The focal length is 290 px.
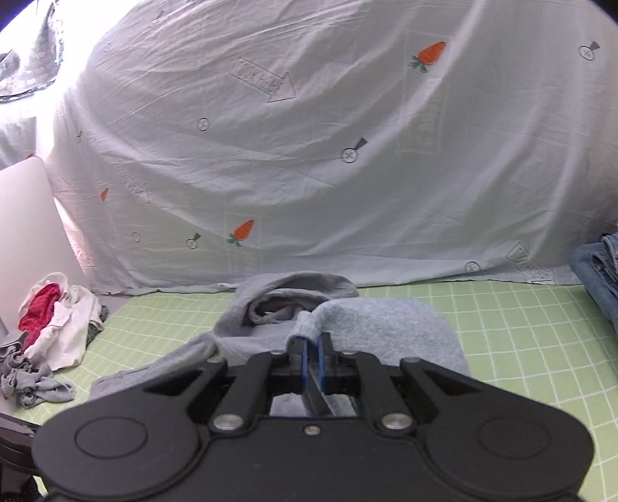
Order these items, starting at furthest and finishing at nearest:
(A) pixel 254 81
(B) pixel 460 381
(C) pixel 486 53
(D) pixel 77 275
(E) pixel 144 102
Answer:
(D) pixel 77 275
(E) pixel 144 102
(A) pixel 254 81
(C) pixel 486 53
(B) pixel 460 381

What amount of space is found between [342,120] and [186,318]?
0.49m

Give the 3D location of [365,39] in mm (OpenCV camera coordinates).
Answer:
(78, -361, 340)

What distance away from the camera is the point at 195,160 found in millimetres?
525

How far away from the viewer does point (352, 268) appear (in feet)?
1.82

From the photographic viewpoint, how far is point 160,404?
5.6 centimetres

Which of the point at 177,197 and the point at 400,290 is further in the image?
the point at 177,197

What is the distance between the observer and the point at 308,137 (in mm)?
457

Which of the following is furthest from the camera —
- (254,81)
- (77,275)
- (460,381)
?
(77,275)

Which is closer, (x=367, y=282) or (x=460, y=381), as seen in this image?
(x=460, y=381)

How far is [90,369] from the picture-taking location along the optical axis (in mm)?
442

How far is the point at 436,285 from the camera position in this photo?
48.4cm

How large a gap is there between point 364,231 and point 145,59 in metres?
0.62

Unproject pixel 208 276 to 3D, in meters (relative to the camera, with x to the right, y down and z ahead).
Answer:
(-0.255, 0.016, 0.654)

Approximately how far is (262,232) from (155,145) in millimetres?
320

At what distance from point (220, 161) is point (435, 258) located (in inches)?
17.66

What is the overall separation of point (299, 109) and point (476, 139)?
29.5cm

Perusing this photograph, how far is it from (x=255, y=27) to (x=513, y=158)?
0.49 metres

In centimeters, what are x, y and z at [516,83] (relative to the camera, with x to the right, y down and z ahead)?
(31.4, -29.1, 29.5)

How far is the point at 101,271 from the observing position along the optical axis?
803mm

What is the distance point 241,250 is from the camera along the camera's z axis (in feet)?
1.97

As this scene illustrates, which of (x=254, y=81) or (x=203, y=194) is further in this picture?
(x=203, y=194)

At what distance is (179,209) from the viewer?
57.5 centimetres
